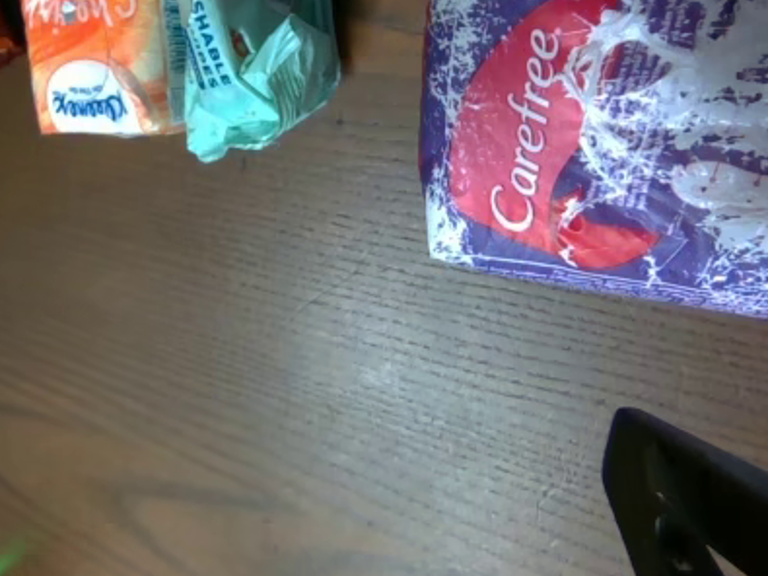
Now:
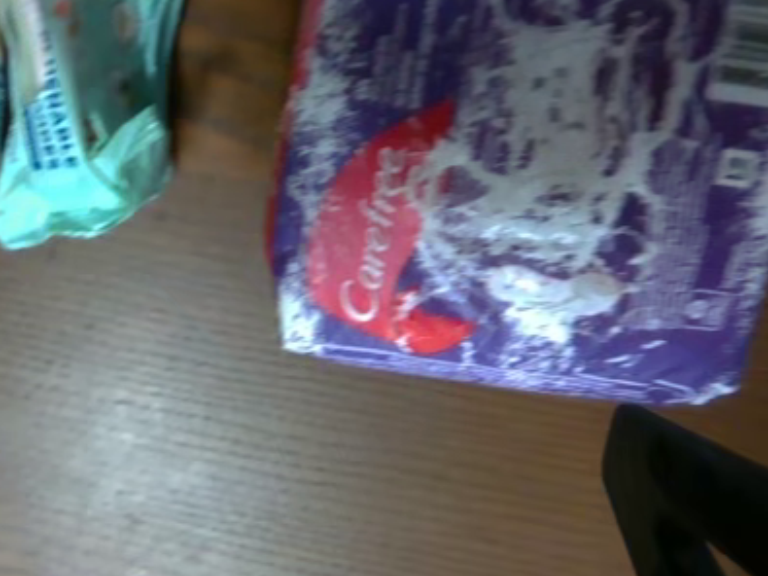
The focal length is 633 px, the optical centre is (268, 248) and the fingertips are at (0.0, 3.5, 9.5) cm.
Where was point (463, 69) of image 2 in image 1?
out of view
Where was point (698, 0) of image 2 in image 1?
out of view
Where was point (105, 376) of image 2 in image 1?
[299, 278]
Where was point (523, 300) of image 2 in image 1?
[727, 206]
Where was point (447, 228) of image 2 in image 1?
[616, 120]
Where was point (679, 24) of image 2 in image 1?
out of view
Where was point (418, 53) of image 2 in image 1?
out of view
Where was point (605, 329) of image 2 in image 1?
out of view
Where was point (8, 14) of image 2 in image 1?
out of view
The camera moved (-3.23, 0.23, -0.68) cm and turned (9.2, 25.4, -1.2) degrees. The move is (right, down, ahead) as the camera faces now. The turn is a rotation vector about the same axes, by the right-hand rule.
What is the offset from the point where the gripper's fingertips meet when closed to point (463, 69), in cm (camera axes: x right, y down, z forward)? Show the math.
In image 1: out of view, so can't triangulate
Depth by eye: about 13.8 cm
Right of the camera = (x - centre x) * depth / focal length = (463 - 268) * 13.8 / 633 = 4.3 cm
Down from the camera = (y - centre y) * depth / focal length = (69 - 248) * 13.8 / 633 = -3.9 cm
Offset = (right, down, depth) - fingertips = (4.3, -3.9, 13.8) - (0.0, 3.5, 9.5) = (4.3, -7.4, 4.3) cm
If I closed now, would that point be between the fingertips? no
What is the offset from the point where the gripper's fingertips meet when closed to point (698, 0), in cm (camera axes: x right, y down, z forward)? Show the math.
In image 1: out of view, so can't triangulate
Depth by eye: about 13.6 cm
Right of the camera: about 9.4 cm
Down from the camera: about -5.4 cm
Offset = (right, down, depth) - fingertips = (9.4, -5.4, 13.6) - (0.0, 3.5, 9.5) = (9.4, -8.9, 4.1) cm
If I closed now, would that point be between the fingertips? no
